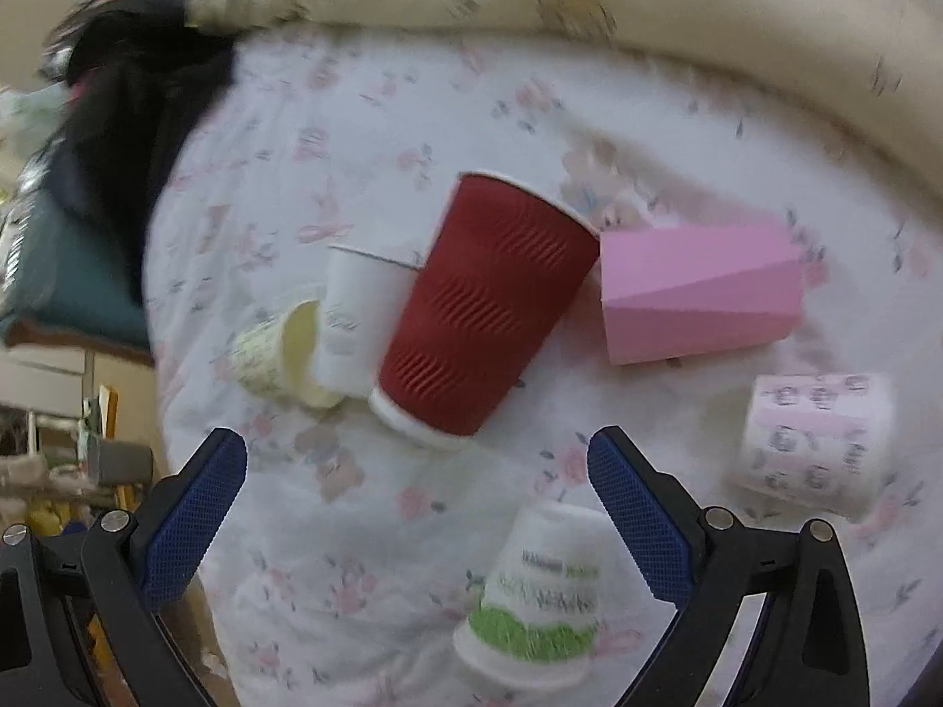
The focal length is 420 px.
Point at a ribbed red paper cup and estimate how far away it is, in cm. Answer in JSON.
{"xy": [511, 257], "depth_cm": 18.1}
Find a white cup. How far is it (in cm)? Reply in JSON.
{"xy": [367, 294], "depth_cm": 22.6}
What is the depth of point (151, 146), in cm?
59.3
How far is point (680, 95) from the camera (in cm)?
19.6
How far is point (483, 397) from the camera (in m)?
0.20
